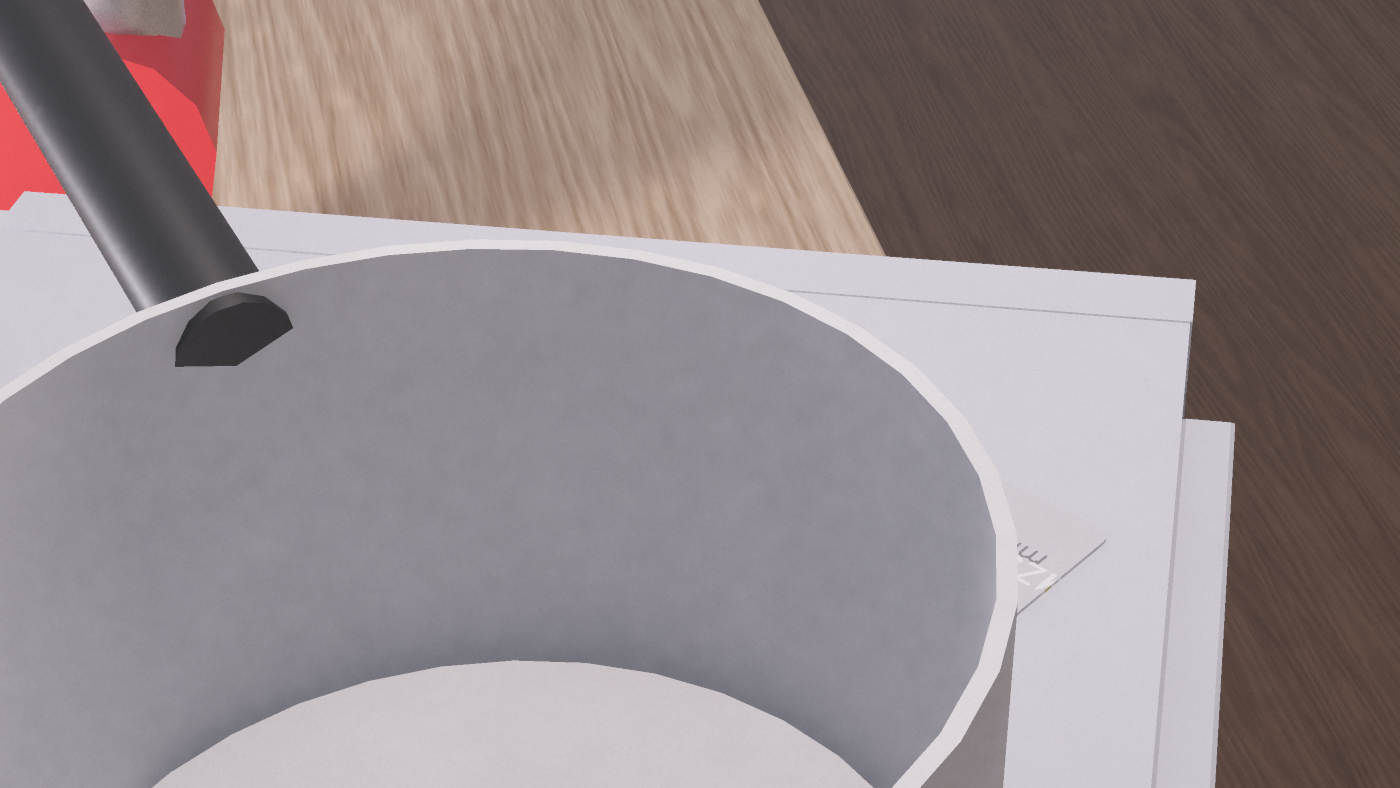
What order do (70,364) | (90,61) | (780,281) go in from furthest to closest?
(780,281)
(90,61)
(70,364)

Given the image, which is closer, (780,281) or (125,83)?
(125,83)

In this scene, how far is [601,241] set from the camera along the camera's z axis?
61.5cm

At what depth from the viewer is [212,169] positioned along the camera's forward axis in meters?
1.059

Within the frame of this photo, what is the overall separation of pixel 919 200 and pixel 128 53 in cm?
155.2

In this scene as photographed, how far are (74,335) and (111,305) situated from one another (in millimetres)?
14

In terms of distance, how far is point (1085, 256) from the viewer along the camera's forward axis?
2.421m

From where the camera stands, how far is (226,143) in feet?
4.445

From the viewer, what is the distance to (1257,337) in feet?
7.547

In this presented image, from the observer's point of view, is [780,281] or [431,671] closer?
[431,671]

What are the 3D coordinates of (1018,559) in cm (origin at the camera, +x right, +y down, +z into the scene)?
(6.4, 3.3, 51.0)

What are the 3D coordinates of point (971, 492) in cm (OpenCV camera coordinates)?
(4.1, 1.5, 38.3)

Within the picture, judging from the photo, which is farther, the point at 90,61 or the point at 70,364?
the point at 90,61

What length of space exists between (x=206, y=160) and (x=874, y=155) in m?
1.588

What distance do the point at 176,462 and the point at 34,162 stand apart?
2.117ft

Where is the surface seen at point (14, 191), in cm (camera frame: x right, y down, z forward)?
(-28.3, -8.4, 105.4)

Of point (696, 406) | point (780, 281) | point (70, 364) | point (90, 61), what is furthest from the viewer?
point (780, 281)

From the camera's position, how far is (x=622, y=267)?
0.432 m

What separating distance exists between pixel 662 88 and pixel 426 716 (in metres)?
0.940

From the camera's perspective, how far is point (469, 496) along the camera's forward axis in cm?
46.4

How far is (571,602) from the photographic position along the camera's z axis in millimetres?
477

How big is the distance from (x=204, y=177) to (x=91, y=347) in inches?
25.94

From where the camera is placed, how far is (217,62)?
110.9 cm
